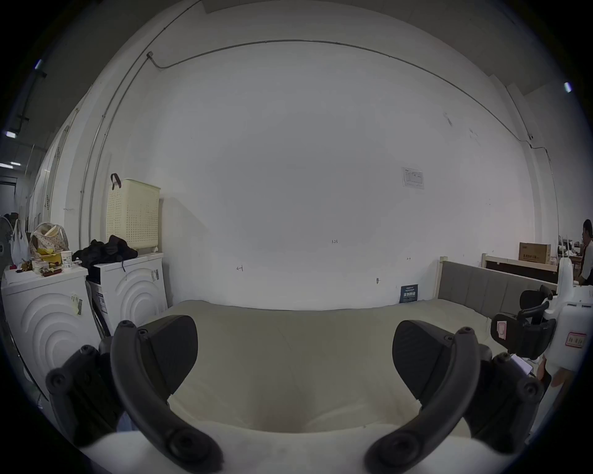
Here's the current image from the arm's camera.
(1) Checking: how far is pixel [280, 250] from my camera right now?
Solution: Estimated at 114.5cm.
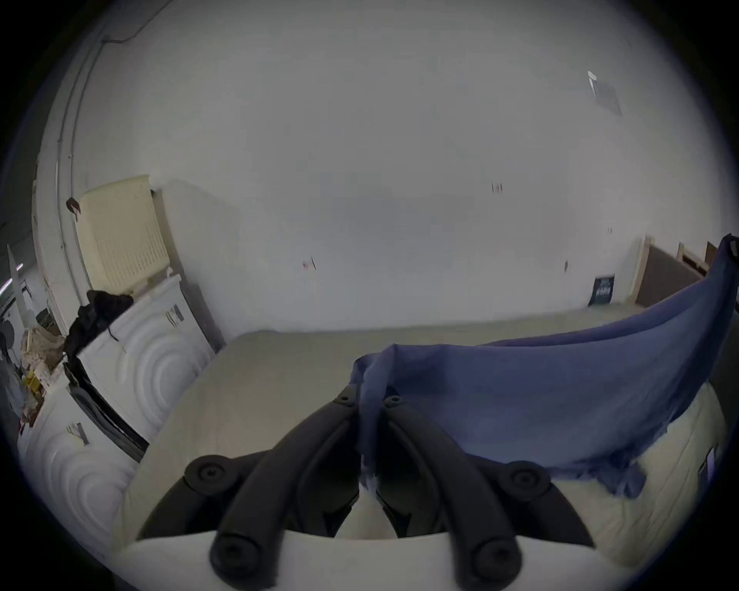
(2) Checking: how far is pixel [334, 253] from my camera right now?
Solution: Estimated at 69.5cm.
